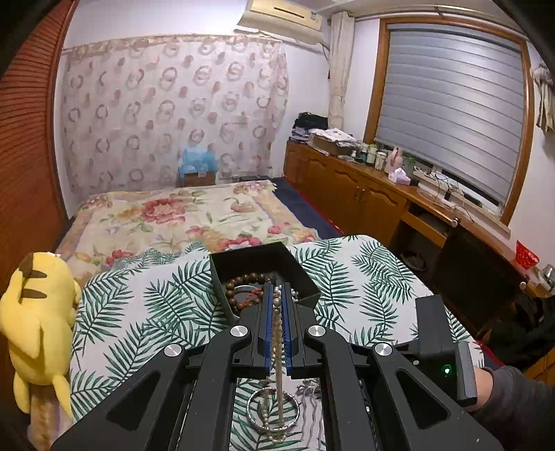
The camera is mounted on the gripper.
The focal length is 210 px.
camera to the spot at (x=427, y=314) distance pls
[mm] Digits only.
145
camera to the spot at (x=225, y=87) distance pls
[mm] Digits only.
1631
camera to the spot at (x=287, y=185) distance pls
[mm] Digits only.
1548
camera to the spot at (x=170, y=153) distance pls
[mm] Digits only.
1741
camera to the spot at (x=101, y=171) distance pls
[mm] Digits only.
1440
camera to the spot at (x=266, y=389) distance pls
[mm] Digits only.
211
